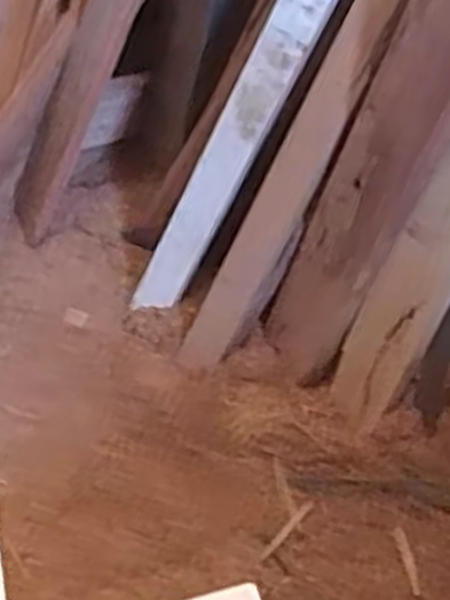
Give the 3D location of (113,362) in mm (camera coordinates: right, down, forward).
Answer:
(-162, 92, 1375)

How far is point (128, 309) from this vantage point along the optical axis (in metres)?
1.411

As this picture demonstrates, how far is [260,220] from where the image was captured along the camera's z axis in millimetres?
1225

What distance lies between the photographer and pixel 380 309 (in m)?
1.154

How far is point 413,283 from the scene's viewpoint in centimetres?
110.3

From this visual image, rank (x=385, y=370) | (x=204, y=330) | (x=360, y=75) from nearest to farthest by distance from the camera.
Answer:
1. (x=360, y=75)
2. (x=385, y=370)
3. (x=204, y=330)

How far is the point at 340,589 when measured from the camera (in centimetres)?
115.7

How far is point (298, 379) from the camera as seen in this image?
127.9 cm

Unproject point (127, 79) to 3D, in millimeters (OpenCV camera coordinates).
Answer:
(-158, -361, 1487)

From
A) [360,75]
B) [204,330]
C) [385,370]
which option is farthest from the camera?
[204,330]

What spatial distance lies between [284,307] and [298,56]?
1.150 ft

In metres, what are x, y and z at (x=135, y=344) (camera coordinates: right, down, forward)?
(-0.131, 0.065, 1.376)

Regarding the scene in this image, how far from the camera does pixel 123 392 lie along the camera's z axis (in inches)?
52.68

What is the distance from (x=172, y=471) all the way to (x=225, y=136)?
0.462m

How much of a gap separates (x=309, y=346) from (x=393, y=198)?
279 millimetres

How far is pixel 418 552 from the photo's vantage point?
1.175 metres

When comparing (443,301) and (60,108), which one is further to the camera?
(60,108)

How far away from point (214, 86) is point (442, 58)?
50.7 centimetres

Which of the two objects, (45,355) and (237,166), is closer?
(237,166)

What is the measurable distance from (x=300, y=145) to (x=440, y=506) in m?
0.506

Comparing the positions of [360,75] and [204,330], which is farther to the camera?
[204,330]

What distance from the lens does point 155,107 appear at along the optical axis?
1472mm

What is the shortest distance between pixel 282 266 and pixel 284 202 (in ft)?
0.311
